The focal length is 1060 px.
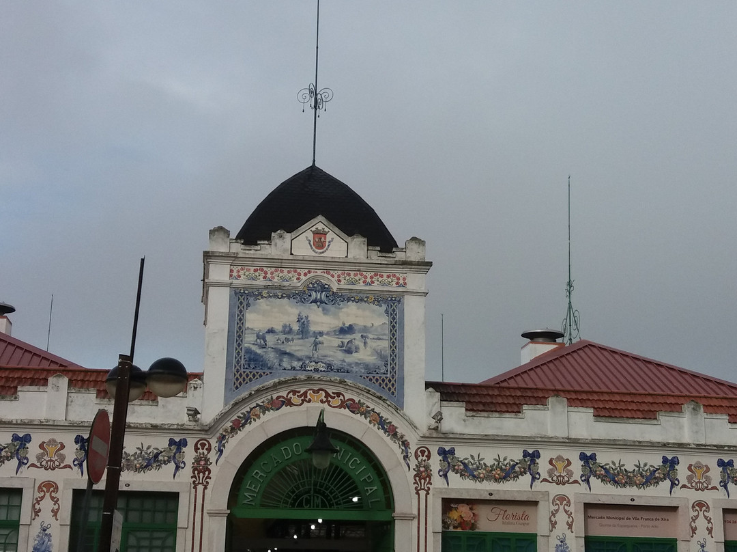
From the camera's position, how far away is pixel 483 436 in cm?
1977

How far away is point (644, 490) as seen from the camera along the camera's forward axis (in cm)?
1991

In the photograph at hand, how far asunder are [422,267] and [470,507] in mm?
4593

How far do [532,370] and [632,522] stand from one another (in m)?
6.22

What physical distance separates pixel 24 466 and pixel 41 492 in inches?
22.0

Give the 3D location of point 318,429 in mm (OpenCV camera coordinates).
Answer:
(-872, 2665, 18453)

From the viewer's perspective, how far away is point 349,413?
773 inches

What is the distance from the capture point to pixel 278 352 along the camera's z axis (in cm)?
1975

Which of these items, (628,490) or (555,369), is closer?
(628,490)

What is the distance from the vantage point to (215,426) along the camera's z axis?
63.1ft

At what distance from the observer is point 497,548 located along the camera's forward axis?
19656mm

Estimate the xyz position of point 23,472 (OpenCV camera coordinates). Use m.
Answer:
(-6.10, 3.47, 18.77)

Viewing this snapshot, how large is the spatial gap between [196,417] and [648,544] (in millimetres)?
8771

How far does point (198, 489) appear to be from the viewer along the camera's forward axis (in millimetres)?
19016

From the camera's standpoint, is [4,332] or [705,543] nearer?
[705,543]

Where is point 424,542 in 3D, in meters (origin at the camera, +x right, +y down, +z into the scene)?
(1.01, 4.82, 19.25)

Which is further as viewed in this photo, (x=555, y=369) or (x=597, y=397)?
(x=555, y=369)

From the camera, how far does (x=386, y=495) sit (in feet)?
64.2

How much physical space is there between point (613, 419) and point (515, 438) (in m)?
2.01

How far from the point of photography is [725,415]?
2050cm

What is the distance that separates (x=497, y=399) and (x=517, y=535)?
264 centimetres
